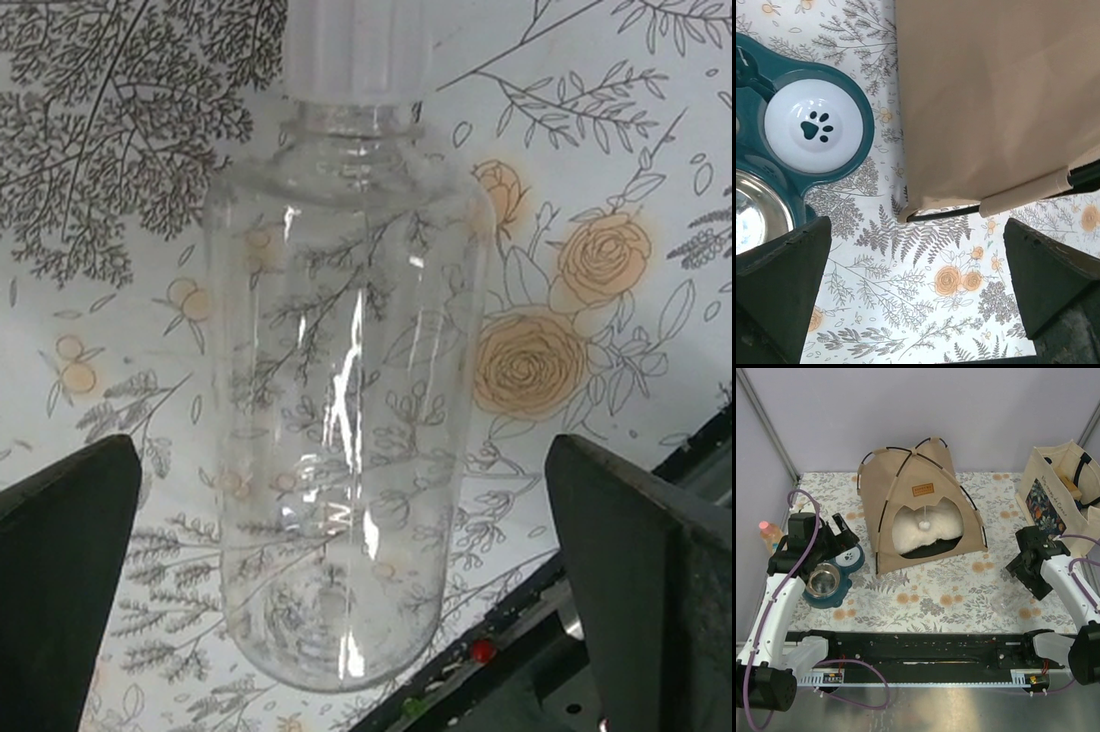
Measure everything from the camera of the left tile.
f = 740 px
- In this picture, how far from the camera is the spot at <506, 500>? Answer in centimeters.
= 26.0
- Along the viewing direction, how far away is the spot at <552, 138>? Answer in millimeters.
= 202
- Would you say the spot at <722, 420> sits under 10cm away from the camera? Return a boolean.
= false
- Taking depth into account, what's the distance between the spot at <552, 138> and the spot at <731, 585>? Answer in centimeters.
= 15.0
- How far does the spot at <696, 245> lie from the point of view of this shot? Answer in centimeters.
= 21.8
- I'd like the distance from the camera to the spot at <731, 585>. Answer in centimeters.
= 8.1
